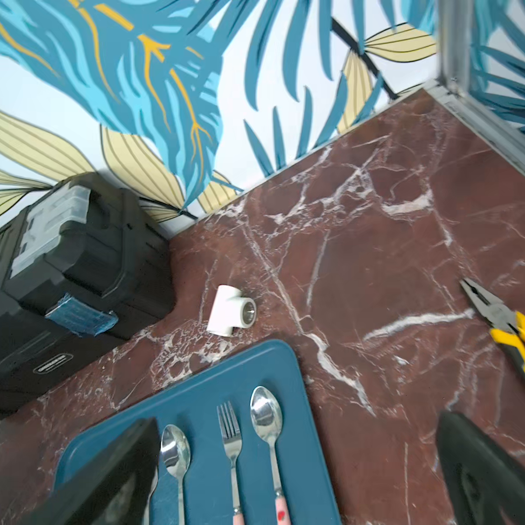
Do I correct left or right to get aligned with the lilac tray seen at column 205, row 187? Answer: No lilac tray visible
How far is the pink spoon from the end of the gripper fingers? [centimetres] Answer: 25.6 centimeters
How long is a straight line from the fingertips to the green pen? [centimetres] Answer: Not in the image
